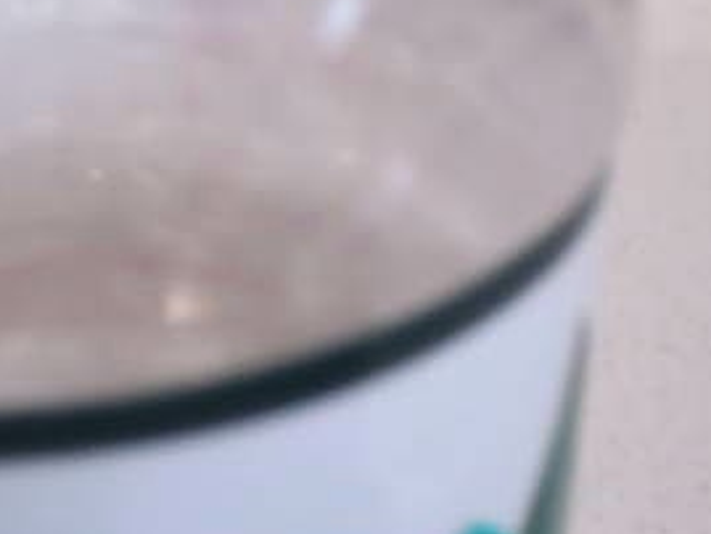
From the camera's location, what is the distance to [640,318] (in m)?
0.280

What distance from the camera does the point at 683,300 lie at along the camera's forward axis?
287 millimetres

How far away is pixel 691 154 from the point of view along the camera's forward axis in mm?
349

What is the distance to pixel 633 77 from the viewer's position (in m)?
0.394
